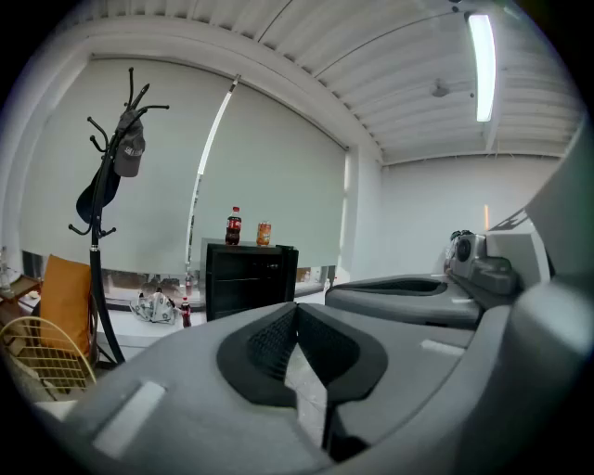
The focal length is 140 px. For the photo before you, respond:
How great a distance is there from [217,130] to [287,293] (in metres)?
1.303

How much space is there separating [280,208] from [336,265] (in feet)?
3.999

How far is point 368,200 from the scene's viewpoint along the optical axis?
2.072 m

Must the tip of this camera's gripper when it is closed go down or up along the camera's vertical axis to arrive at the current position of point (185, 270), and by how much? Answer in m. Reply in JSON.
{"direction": "down", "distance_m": 0.203}

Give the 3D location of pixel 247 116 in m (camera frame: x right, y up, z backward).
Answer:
(-0.446, 1.084, -1.010)

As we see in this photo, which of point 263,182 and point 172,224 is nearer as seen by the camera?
point 172,224

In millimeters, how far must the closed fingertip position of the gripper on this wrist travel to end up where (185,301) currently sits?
1092

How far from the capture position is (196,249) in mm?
895

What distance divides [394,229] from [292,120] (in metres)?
2.421

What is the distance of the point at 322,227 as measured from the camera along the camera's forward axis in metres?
1.713

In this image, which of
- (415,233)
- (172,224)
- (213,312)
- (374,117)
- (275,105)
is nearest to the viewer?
(213,312)

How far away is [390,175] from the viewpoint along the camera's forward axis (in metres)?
2.352

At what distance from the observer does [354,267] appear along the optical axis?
6.260 ft

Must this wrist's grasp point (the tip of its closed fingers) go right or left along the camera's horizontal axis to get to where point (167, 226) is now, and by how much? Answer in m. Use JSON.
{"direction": "left", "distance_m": 0.888}

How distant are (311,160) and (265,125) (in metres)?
0.638

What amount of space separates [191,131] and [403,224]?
123.79 inches

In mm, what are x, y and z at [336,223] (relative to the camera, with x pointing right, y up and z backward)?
(553, 169, -1889)

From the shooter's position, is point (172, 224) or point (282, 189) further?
point (282, 189)

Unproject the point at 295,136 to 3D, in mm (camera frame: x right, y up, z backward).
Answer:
(-9, 1085, -1356)

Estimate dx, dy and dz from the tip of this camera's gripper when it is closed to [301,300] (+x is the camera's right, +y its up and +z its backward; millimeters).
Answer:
(51, -752, -1534)

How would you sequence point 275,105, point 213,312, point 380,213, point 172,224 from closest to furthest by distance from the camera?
point 213,312 → point 172,224 → point 275,105 → point 380,213

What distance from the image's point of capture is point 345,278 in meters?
1.919

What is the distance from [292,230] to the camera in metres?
1.425

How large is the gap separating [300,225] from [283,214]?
0.784ft

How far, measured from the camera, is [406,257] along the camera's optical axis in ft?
6.953

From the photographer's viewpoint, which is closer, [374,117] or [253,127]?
[253,127]

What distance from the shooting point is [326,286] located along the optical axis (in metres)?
1.971
